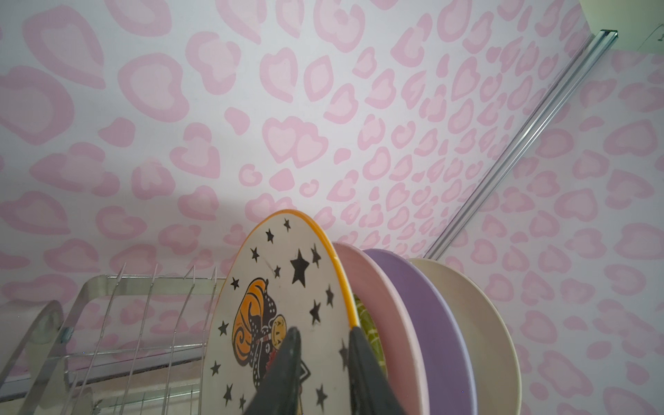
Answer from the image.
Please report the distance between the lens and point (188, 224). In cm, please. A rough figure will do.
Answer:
It's 39 centimetres away.
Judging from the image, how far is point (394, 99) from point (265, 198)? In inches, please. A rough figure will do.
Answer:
Estimated: 12 inches.
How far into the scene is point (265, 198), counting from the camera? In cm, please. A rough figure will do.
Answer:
Point (265, 198) sits about 43 centimetres away.
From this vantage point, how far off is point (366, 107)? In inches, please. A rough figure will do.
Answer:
16 inches or so.
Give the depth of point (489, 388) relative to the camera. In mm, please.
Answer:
Its depth is about 234 millimetres.
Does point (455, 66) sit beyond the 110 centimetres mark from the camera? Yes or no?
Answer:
No.
